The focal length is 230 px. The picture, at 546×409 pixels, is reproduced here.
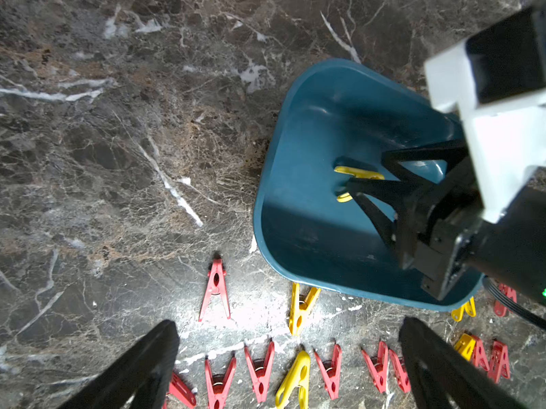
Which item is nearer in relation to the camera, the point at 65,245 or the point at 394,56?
the point at 65,245

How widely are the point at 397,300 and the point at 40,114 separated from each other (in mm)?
333

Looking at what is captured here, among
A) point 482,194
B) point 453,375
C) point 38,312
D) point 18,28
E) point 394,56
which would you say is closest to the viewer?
point 453,375

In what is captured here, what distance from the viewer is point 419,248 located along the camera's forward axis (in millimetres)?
146

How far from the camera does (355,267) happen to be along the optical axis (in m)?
0.246

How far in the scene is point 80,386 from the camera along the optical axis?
216mm

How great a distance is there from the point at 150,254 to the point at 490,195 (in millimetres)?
254

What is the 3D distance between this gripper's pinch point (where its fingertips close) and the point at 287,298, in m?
0.161

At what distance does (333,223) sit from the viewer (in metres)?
0.249

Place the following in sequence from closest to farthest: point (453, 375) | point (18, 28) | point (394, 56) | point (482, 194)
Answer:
point (453, 375)
point (482, 194)
point (18, 28)
point (394, 56)

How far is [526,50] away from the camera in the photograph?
3.33 inches

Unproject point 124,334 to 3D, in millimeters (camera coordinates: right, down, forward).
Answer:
(-134, 110, 220)

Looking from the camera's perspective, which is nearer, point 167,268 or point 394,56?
point 167,268

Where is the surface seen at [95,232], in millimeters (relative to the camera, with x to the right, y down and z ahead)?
(-151, 22, 206)

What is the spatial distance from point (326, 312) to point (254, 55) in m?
0.264

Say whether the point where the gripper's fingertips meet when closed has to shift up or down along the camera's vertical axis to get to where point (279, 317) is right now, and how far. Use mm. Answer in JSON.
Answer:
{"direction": "down", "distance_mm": 66}

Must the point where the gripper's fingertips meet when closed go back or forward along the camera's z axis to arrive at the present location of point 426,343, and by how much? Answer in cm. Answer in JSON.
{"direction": "back", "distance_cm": 2.0}

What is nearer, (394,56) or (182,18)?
(182,18)

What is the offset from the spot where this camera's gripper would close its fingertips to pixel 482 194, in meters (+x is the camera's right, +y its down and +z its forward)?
(0.109, -0.053, 0.023)

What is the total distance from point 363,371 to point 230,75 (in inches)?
13.73

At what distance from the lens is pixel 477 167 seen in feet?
0.374

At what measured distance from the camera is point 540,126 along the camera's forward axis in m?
0.102

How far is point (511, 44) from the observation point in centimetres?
8.7

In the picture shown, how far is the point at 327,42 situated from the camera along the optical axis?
231 mm

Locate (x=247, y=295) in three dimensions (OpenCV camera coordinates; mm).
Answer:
(-25, 87, 241)

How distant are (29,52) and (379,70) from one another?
31.3cm

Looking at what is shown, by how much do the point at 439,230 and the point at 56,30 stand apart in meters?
0.304
